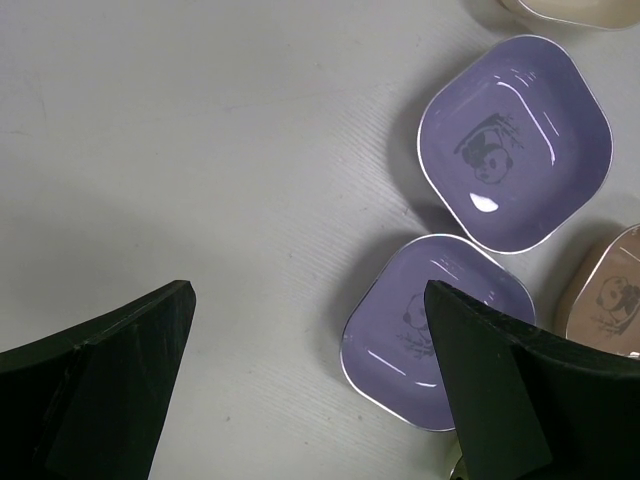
Does the end effector need a leftward or rightward shift to align with the lavender plates at column 398, row 325? Right.
From fingertips to the tan-pink plate at column 610, row 295, what's the distance in centimeters? Approx. 34.4 cm.
What's the remaining forward stroke to the lavender plates at column 398, row 325 in centimeters? Approx. 7.4 cm.
